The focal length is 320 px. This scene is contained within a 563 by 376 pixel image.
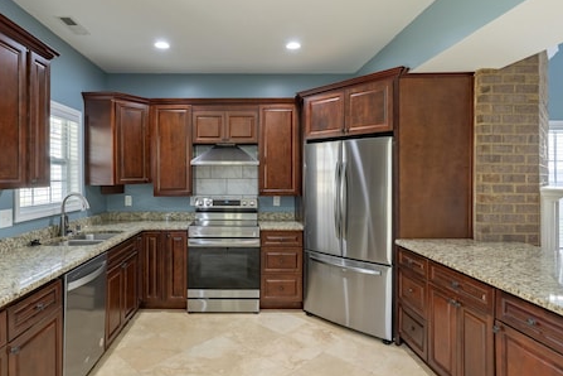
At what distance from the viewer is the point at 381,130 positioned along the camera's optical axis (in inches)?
121

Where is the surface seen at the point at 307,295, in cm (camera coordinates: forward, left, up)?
(359, -26, -119)

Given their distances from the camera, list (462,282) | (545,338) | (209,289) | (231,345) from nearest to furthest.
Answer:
(545,338)
(462,282)
(231,345)
(209,289)

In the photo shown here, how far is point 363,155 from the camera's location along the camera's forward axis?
3.14 m

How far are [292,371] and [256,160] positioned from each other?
224 centimetres

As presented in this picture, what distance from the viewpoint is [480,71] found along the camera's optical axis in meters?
2.95

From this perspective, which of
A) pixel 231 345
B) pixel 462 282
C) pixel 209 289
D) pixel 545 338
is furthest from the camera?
pixel 209 289

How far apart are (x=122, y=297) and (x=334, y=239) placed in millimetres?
2158

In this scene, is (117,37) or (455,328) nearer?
(455,328)

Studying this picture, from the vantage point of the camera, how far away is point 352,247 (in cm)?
323

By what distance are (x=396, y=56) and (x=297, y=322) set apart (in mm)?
2865

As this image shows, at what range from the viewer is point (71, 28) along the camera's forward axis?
2.66 metres

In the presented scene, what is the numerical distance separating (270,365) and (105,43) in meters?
3.41

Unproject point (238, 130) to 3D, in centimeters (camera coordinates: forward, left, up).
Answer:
(390, 56, 71)

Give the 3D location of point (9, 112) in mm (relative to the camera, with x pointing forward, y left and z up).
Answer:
(1732, 1663, 457)

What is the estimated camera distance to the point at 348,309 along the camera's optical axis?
3.28m

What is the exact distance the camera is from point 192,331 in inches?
122

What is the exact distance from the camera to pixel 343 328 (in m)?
3.35

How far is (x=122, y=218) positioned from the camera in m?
3.89

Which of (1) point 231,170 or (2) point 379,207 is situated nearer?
(2) point 379,207

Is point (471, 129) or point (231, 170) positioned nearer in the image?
point (471, 129)

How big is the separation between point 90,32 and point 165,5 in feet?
3.12

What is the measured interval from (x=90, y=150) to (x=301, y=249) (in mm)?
2658
